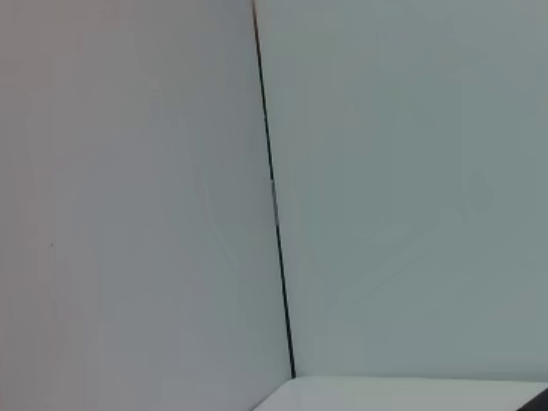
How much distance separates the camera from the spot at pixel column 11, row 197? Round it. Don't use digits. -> fifty-nine centimetres
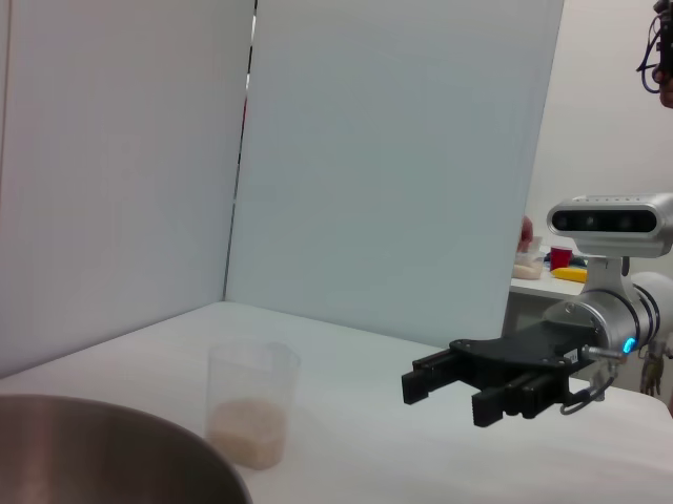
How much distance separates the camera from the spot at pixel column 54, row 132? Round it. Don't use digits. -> fifty-nine centimetres
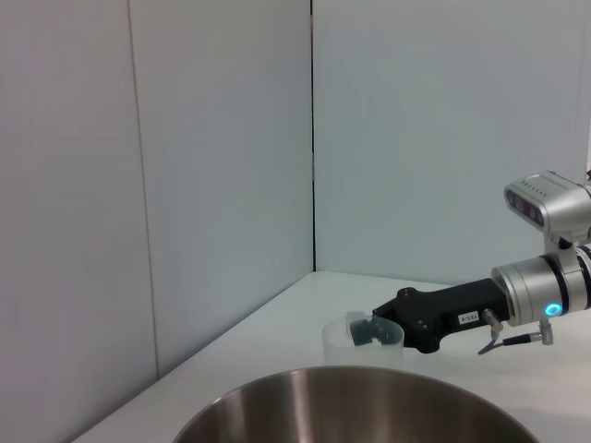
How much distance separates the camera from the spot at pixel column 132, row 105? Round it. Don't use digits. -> fifty-five centimetres
